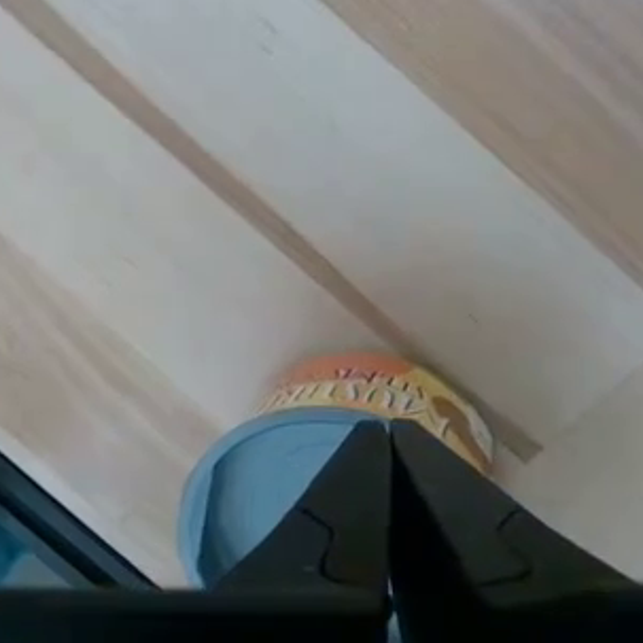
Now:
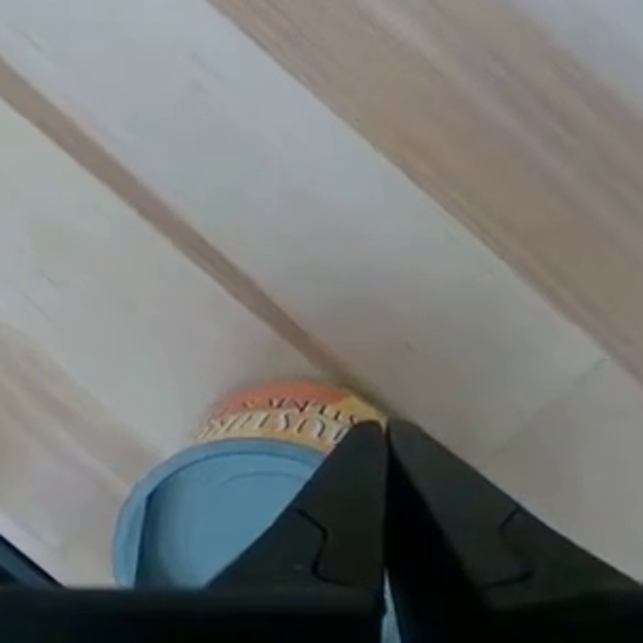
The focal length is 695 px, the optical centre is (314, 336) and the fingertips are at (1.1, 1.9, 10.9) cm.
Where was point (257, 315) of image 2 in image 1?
[324, 287]
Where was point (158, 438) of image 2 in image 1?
[221, 408]
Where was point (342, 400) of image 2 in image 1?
[409, 371]
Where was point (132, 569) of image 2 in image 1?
[197, 541]
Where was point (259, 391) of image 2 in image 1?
[326, 361]
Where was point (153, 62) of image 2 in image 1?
[219, 24]
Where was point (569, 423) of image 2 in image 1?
out of view
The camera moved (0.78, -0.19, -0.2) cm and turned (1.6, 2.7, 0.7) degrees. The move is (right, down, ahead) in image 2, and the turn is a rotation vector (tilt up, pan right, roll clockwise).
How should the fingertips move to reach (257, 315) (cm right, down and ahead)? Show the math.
In image 1: (324, 287)
Lens distortion: small
Without the rotation = (324, 287) rotated by (-1.6, -2.7, -0.7) degrees = (291, 307)
Disparity in x = 291 − 257 = 34 px
Pixels from centre = 291 − 314 = -23 px
Depth = (focal length × move right − pixels from centre × move ahead) ÷ disparity = (695 × 0.78 − (-23) × (-0.2)) ÷ 34 = (542.1 − 4.6) ÷ 34 = 537.5 ÷ 34 = 15.8 cm
Right of the camera = (x − centre x) × depth ÷ focal length = (257 − 314) × 15.8 ÷ 695 = -1.3 cm
Down from the camera = (y − centre y) × depth ÷ focal length = (315 − 336) × 15.8 ÷ 695 = -0.5 cm
From the fingertips = (right, down, depth) − fingertips = (-1.3, -0.5, 15.8) − (1.1, 1.9, 10.9) = (-2.4, -2.4, 4.9) cm
Would the fingertips close on that exact spot? no
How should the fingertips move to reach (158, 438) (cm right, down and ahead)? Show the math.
In image 1: (221, 408)
Lens distortion: small
Without the rotation = (221, 408) rotated by (-1.6, -2.7, -0.7) degrees = (188, 430)
Disparity in x = 188 − 158 = 30 px
Pixels from centre = 188 − 314 = -126 px
Depth = (focal length × move right − pixels from centre × move ahead) ÷ disparity = (695 × 0.78 − (-126) × (-0.2)) ÷ 30 = (542.1 − 25.2) ÷ 30 = 516.9 ÷ 30 = 17.2 cm
Right of the camera = (x − centre x) × depth ÷ focal length = (158 − 314) × 17.2 ÷ 695 = -3.9 cm
Down from the camera = (y − centre y) × depth ÷ focal length = (438 − 336) × 17.2 ÷ 695 = 2.5 cm
From the fingertips = (right, down, depth) − fingertips = (-3.9, 2.5, 17.2) − (1.1, 1.9, 10.9) = (-5.0, 0.6, 6.3) cm
Would the fingertips close on that exact spot? no
